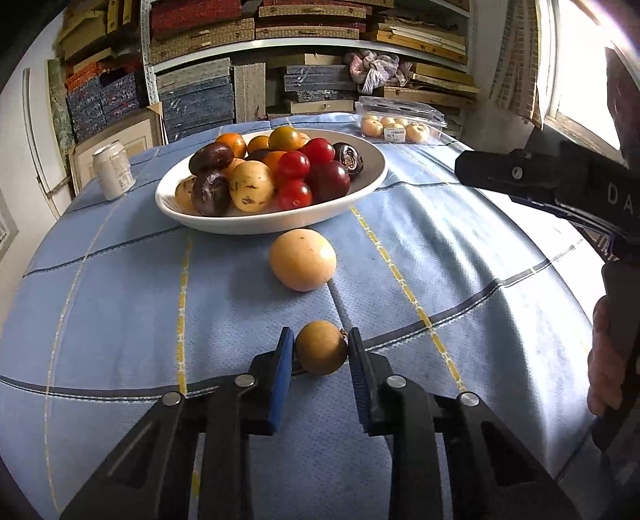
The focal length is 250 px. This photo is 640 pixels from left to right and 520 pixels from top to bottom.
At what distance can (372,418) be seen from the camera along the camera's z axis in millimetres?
65

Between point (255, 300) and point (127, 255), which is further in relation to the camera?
point (127, 255)

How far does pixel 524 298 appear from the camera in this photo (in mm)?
158

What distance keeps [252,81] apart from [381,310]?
1.334 meters

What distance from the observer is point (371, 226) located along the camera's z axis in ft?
0.705

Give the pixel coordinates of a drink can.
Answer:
[113, 170]

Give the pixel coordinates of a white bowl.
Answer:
[371,176]

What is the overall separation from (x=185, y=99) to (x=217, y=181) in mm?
1218

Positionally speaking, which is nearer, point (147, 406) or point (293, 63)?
point (147, 406)

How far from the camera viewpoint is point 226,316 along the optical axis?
15.2 cm

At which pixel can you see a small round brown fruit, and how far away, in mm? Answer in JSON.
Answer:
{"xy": [320, 348], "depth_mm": 115}

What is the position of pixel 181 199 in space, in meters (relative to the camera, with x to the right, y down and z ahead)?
(-0.134, -0.070, 0.200)

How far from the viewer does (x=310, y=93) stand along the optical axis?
1031 mm

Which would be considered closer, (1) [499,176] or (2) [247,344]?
(1) [499,176]

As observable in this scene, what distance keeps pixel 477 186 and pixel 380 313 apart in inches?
3.83

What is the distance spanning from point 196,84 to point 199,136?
32.46 inches

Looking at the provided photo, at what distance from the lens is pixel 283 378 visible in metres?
0.090

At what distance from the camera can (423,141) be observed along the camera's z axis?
0.402m

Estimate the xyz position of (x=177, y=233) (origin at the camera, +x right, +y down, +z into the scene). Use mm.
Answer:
(-143, -39, 212)

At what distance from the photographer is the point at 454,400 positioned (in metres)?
0.071

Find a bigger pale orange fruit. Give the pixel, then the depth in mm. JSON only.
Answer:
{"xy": [302, 259], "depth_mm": 149}
